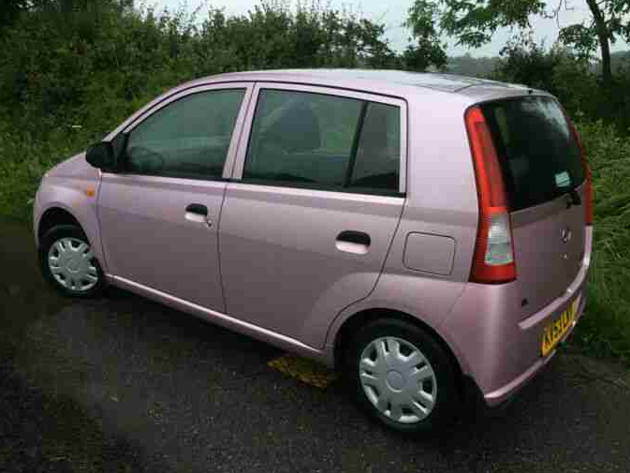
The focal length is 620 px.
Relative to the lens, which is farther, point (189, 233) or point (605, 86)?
point (605, 86)

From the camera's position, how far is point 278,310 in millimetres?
3201

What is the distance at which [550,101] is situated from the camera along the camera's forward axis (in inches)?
124

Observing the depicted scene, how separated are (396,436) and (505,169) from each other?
135 cm

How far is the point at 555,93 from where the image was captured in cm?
1396

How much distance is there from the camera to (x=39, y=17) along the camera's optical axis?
36.0 feet

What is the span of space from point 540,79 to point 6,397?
578 inches

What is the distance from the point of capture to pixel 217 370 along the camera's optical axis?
3586 mm

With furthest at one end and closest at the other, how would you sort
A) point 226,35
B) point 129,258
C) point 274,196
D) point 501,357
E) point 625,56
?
point 625,56 → point 226,35 → point 129,258 → point 274,196 → point 501,357

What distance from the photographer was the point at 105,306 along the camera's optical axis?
174 inches

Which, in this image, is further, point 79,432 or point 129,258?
point 129,258

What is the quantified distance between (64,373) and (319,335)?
1505mm

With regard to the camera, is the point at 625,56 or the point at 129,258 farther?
the point at 625,56

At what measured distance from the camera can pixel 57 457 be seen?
2745 mm

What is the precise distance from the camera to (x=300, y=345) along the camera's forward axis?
317 cm

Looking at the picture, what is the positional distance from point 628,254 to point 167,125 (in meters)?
3.45

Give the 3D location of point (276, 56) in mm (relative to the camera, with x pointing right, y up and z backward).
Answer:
(-654, 3064, -10635)

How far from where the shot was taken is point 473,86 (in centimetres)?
289

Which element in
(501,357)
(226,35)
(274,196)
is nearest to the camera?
(501,357)

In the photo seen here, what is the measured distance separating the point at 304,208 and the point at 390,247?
0.51 metres

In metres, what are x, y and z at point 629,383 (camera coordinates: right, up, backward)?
(1.80, -0.84, -3.55)

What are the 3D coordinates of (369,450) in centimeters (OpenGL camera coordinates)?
(25, -99, -287)

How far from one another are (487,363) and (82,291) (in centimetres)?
302
